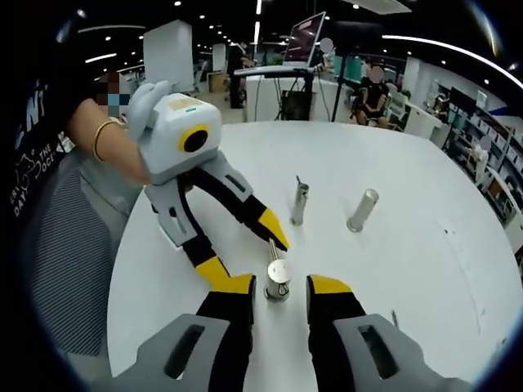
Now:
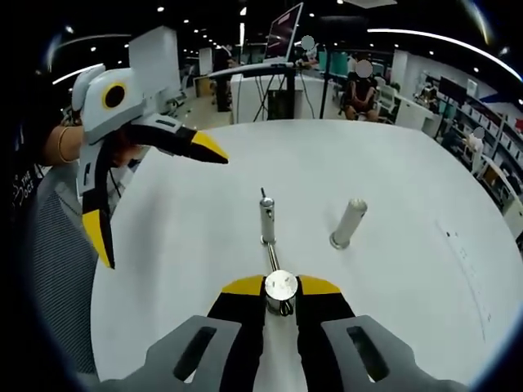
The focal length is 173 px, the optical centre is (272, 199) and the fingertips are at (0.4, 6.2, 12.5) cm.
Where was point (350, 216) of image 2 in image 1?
[364, 205]
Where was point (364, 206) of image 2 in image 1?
[376, 197]
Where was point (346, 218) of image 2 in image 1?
[362, 206]
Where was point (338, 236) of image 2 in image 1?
[354, 221]
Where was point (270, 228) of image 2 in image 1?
[301, 209]
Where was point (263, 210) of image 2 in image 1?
[300, 192]
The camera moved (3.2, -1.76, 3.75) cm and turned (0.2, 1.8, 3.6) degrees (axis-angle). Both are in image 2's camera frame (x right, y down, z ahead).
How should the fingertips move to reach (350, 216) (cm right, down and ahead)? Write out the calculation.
Same point in image 1: (364, 205)
Lens distortion: too large to triangulate
Depth ≈ 15.5 cm
Right of the camera ≈ 7.5 cm
Down from the camera ≈ 1.7 cm
Offset = (right, down, depth) − fingertips = (7.5, 1.7, 15.5) − (0.4, 6.2, 12.5) = (7.1, -4.5, 3.0) cm
Would closing now pinch that exact spot? no
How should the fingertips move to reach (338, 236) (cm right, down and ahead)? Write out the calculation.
Same point in image 1: (354, 221)
Lens distortion: small
Corrected for the turn = (354, 221) rotated by (-0.2, -1.8, -3.6) degrees = (349, 216)
Parallax in y = 216 − 236 = -20 px
Pixels from centre = 216 − 199 = 17 px
Depth = (focal length × move down − pixels from centre × move ahead) / parallax = (173 × (-1.76) − 17 × 3.75) / (-20) = (-304.48 − 63.75) / (-20) = -368.23 / (-20) = 18.4 cm
Right of the camera ≈ 7.5 cm
Down from the camera ≈ 4.3 cm
Offset = (right, down, depth) − fingertips = (7.5, 4.3, 18.4) − (0.4, 6.2, 12.5) = (7.1, -1.9, 5.9) cm
Would closing now pinch that exact spot? no
